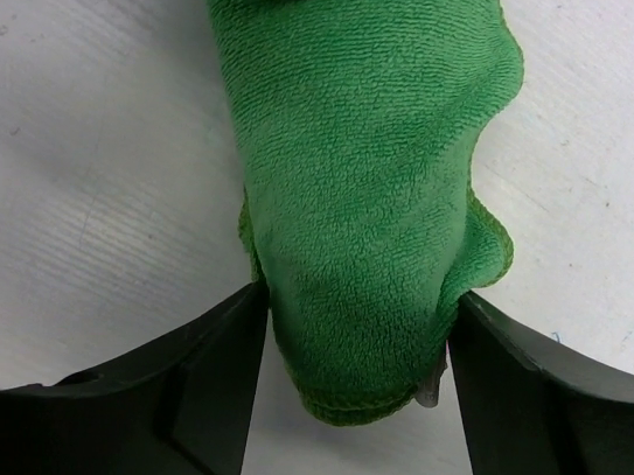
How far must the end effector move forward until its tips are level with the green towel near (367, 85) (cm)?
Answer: 1.5cm
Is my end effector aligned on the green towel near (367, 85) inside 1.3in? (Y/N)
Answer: N
